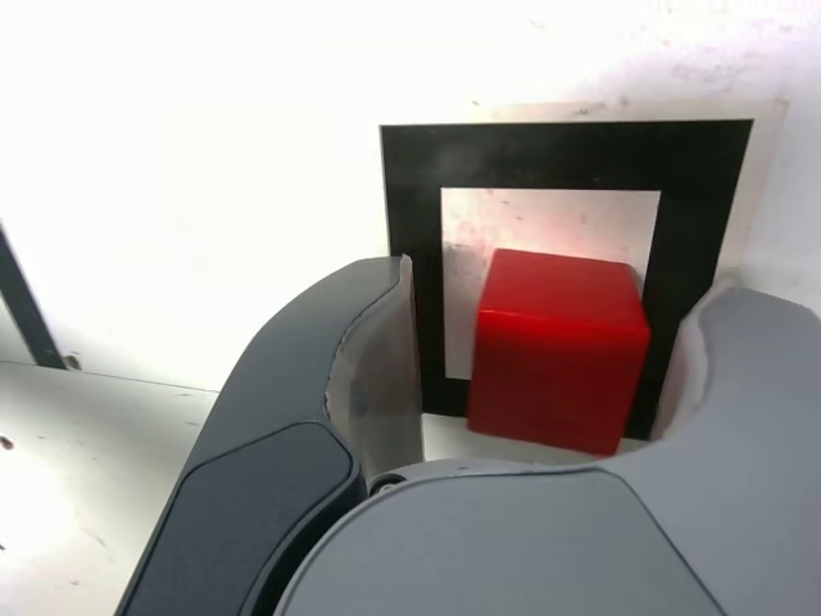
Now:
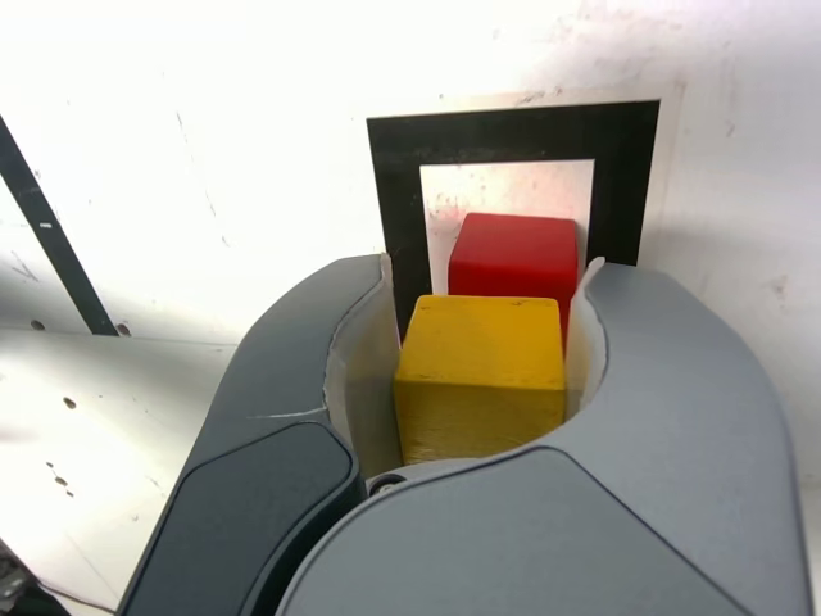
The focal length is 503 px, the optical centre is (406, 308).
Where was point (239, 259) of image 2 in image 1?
[213, 288]
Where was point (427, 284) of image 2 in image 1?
[441, 334]
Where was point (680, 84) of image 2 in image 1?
[782, 101]
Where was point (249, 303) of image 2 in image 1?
[222, 341]
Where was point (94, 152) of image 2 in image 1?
[50, 150]
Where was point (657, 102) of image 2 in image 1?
[749, 123]
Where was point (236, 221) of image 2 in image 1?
[213, 242]
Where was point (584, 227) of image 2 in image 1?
[640, 274]
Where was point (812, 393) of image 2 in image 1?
out of view
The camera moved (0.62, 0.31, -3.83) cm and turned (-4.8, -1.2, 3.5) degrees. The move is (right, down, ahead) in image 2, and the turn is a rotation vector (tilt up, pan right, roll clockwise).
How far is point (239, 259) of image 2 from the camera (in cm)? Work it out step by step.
Match in image 1: (213, 288)
Lens distortion: small
With the camera's turn undone = (213, 288) rotated by (4.8, 1.2, -3.5) degrees = (222, 257)
Parallax in x = 222 − 239 = -17 px
Pixels from centre = 222 − 406 = -184 px
Depth = (focal length × move right − pixels from centre × move ahead) / parallax = (503 × 0.62 − (-184) × (-3.83)) / (-17) = (311.86 − 704.72) / (-17) = -392.86 / (-17) = 23.1 cm
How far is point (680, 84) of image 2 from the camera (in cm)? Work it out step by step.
Match in image 1: (782, 101)
Lens distortion: small
With the camera's turn undone = (782, 101) rotated by (4.8, 1.2, -3.5) degrees = (799, 21)
Parallax in x = 799 − 680 = 119 px
Pixels from centre = 799 − 406 = 393 px
Depth = (focal length × move right − pixels from centre × move ahead) / parallax = (503 × 0.62 − 393 × (-3.83)) / 119 = (311.86 − (-1505.19)) / 119 = 1817.05 / 119 = 15.3 cm
